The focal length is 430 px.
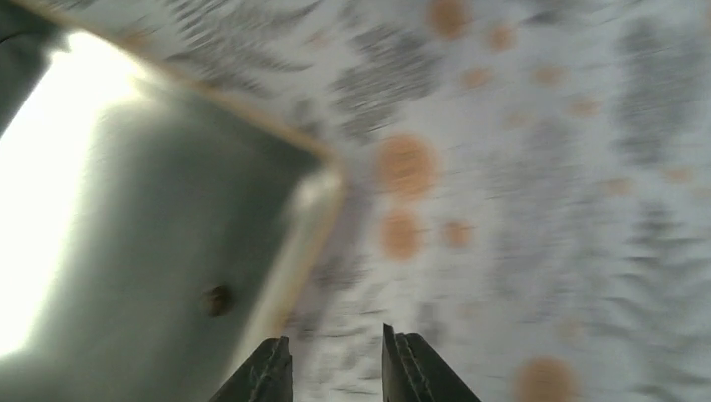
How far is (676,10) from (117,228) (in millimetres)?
423

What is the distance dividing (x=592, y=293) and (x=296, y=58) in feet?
0.814

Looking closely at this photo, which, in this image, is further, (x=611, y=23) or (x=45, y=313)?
(x=611, y=23)

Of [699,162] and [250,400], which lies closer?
[250,400]

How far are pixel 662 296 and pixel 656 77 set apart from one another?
0.162m

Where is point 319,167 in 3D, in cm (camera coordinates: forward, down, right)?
(24.9, -1.9, -2.2)

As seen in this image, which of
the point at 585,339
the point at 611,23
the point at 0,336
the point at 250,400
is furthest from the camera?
the point at 611,23

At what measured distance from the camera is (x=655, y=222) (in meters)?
0.315

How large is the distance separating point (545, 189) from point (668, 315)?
0.134m

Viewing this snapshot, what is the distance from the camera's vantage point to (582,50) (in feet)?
1.019

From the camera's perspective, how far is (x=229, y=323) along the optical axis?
22.7 cm

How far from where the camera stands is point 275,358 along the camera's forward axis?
0.258ft

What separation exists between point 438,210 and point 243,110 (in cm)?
13.2

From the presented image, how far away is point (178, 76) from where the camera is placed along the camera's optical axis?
0.232 m

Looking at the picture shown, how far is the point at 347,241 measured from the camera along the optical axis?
0.250 m

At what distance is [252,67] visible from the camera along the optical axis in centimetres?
24.5

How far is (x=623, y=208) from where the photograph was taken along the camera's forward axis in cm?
30.8

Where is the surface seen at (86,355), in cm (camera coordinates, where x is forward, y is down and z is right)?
(20.5, 7.8, -13.5)

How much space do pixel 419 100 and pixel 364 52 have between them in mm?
45

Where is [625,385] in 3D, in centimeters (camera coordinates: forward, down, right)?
(29.5, 12.6, 18.5)

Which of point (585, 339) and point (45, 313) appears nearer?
point (45, 313)

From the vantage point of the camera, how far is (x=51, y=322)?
202 mm

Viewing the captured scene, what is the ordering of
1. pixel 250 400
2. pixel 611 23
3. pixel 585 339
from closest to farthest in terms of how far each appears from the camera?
pixel 250 400 < pixel 585 339 < pixel 611 23
